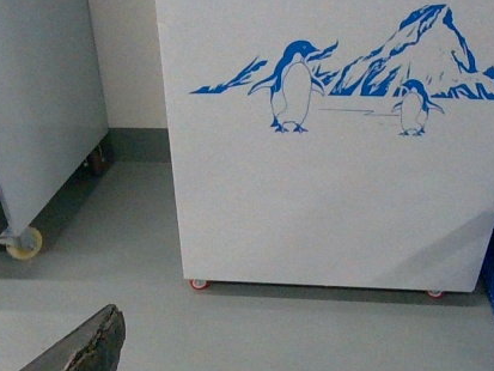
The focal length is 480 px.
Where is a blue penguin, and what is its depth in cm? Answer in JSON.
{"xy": [415, 104], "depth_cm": 63.6}
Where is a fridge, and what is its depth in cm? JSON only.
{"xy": [351, 74], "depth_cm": 62.3}
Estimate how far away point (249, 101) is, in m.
0.656
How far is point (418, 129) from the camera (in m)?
0.655
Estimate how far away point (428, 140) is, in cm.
66.3
